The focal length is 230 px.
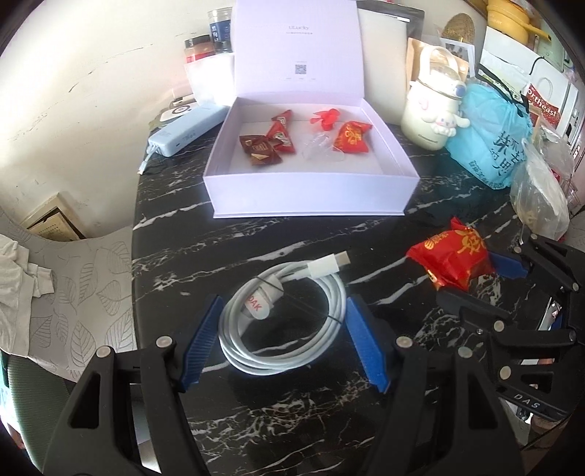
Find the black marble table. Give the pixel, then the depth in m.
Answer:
(293,234), 0.233 m

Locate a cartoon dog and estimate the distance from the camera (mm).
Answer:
(446, 124), 259 mm

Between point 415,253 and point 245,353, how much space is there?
113 millimetres

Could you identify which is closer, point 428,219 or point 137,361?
point 137,361

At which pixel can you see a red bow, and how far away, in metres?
(325, 117), 0.327 metres

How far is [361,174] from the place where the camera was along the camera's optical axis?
199mm

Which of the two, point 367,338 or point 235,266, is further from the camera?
point 235,266

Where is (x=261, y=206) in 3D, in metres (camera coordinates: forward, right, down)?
(0.235, -0.024, -0.030)

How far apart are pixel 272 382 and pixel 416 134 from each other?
41.5 cm

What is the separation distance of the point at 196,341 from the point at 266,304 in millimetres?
44

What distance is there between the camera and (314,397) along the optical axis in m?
0.144

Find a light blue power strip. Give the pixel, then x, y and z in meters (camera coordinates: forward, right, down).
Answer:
(187, 128), at (0.324, -0.166, -0.180)

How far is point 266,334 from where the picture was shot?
0.575 feet

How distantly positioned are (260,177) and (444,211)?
0.817ft

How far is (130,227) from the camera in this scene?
60.4cm

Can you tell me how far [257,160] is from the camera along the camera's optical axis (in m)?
0.282

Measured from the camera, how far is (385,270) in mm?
207

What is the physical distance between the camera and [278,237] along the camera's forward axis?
0.758 feet

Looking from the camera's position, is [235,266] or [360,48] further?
[360,48]

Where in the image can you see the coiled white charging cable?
(283, 322)

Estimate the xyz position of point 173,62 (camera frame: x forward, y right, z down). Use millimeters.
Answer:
(374, -272, -419)

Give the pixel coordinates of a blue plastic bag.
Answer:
(490, 136)

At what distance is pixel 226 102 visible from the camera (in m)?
0.369
